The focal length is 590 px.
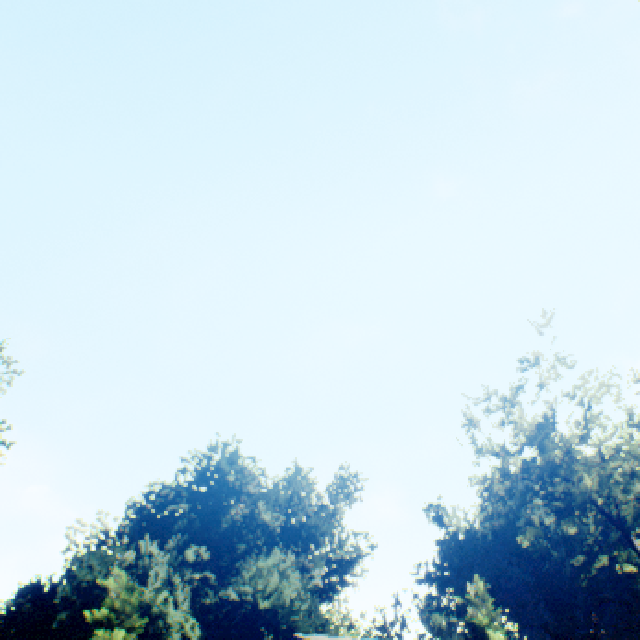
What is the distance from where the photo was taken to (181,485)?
2401 inches

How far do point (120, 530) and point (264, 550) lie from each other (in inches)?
610

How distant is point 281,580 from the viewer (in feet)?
159

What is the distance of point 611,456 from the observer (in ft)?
99.8

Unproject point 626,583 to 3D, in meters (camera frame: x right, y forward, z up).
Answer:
(39.05, 72.51, -33.10)

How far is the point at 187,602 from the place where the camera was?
50.2 meters

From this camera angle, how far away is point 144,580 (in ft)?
170

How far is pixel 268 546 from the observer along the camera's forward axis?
5757 centimetres

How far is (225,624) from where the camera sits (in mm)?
52090

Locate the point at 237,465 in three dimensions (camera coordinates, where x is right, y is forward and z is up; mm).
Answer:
(-7358, 61129, -13996)

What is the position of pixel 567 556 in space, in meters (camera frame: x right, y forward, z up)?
(32.41, 74.97, -30.25)

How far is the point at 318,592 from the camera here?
174 feet

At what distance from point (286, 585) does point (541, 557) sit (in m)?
40.9

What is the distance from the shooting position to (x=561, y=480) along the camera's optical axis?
3380cm
